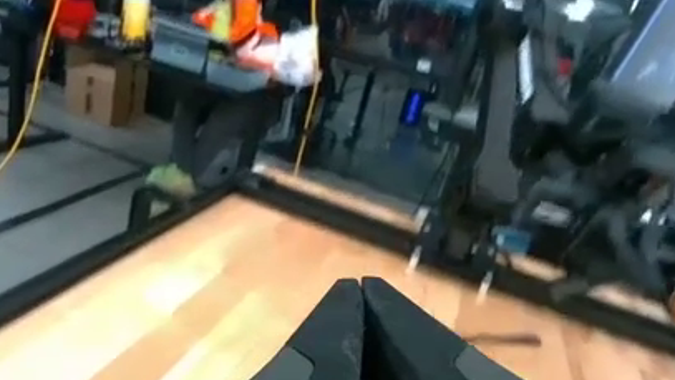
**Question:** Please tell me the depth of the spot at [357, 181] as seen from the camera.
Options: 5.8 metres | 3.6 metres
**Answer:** 3.6 metres

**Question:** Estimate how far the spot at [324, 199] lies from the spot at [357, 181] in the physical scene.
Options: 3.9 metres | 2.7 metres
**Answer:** 2.7 metres

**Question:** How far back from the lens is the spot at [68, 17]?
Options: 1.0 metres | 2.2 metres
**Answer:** 2.2 metres

